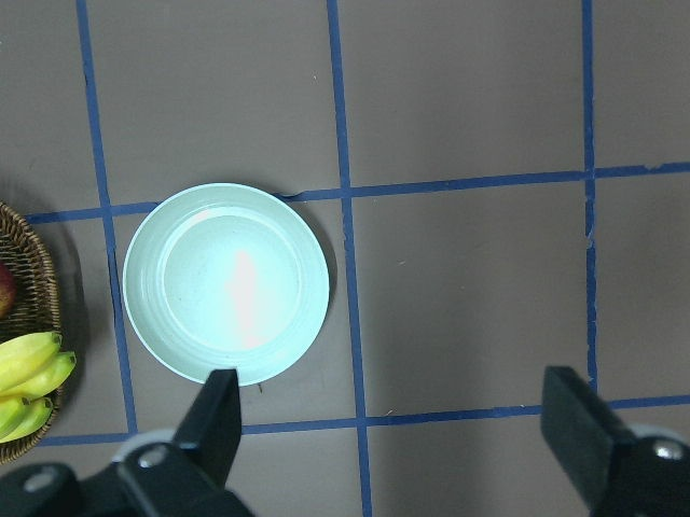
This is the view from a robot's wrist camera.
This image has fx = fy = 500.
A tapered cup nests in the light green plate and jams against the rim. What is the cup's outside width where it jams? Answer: 0.185 m
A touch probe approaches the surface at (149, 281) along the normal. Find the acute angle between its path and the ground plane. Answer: 67 degrees
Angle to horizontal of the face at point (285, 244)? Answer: 17 degrees
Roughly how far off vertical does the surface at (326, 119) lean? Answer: 90 degrees
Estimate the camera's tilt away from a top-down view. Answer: 7 degrees
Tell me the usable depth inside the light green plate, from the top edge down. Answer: 0.018 m
